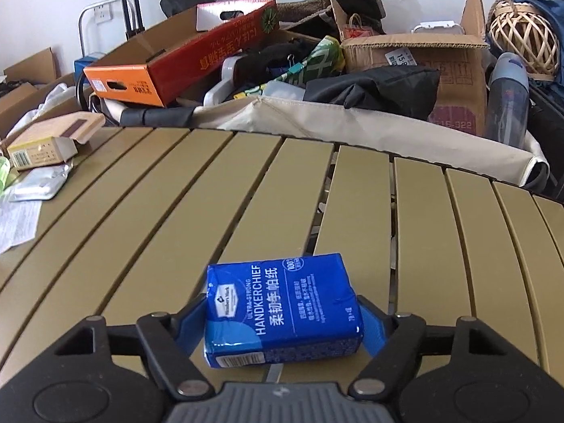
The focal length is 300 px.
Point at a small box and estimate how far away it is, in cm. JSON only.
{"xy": [280, 310], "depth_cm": 13.2}
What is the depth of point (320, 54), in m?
0.42
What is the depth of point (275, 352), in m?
0.12
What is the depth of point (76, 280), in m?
0.19
